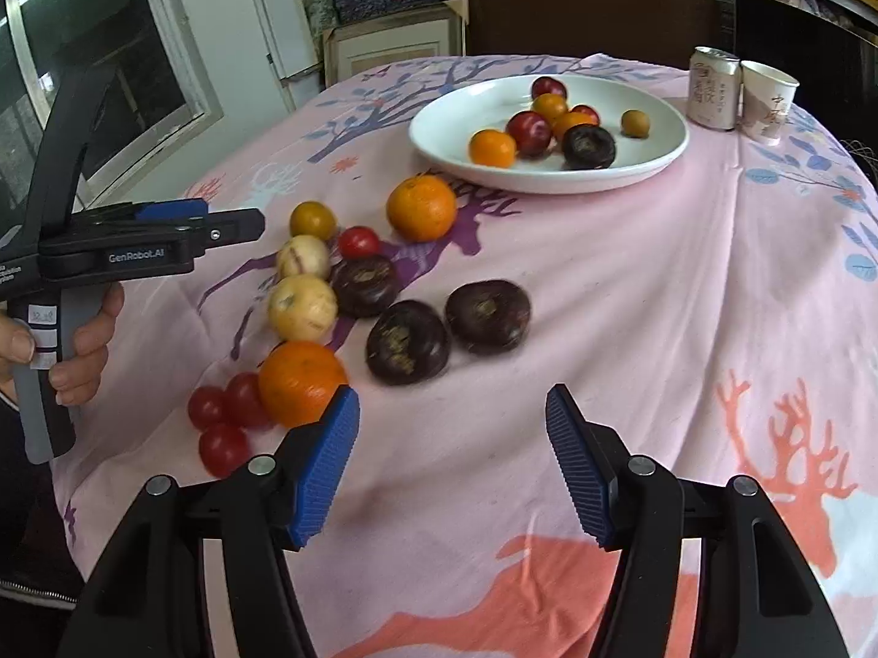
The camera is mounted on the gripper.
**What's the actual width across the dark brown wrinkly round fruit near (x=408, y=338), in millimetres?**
41

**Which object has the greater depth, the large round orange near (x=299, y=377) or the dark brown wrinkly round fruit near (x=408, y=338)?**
dark brown wrinkly round fruit

